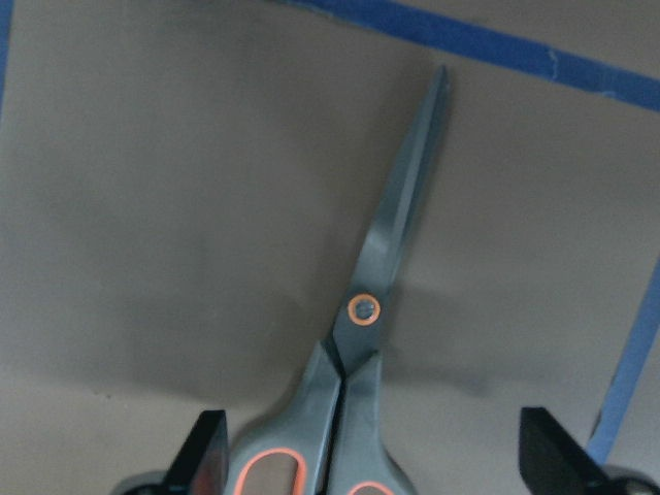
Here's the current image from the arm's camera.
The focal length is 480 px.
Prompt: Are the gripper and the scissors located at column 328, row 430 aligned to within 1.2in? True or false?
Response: True.

